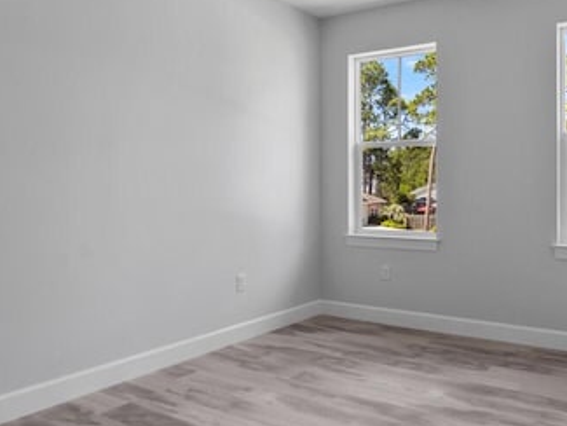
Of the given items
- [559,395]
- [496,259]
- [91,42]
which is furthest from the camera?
[496,259]

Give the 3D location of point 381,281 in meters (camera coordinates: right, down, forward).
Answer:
(0.83, 0.58, 4.51)

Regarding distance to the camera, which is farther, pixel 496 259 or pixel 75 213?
pixel 496 259

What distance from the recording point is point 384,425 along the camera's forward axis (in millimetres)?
2579

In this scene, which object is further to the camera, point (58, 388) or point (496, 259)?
point (496, 259)

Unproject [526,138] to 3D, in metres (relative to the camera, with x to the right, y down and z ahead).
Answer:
(1.74, -0.53, 3.67)

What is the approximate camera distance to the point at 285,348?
3931 mm

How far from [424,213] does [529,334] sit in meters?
1.23

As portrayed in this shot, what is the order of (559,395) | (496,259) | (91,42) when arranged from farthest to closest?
1. (496,259)
2. (91,42)
3. (559,395)

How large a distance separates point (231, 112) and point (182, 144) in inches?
20.2

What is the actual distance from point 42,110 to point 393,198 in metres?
2.64

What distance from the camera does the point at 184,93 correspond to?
3.75 metres

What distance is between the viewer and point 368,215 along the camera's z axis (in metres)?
4.72

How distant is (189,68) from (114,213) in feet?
3.59

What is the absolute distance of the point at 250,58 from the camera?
421cm

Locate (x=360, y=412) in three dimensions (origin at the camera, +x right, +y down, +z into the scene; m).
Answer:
(0.40, 1.01, 2.74)

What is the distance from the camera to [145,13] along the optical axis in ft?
11.5

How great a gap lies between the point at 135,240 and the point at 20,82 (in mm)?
1060

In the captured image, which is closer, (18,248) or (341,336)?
(18,248)

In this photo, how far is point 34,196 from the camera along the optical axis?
303cm

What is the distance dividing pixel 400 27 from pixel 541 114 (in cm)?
139

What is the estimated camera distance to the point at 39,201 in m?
3.05

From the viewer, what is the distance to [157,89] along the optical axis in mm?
3592
